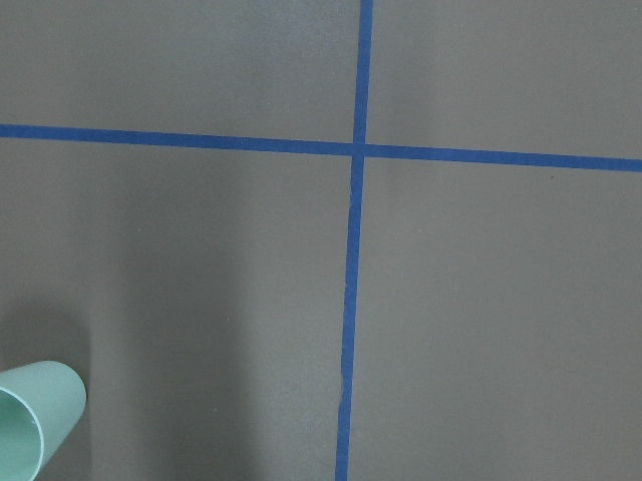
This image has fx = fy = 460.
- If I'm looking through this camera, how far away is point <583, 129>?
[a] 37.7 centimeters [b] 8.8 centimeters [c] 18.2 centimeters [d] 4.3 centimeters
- a
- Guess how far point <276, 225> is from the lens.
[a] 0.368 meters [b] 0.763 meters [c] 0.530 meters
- a
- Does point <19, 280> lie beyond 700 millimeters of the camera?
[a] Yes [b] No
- b
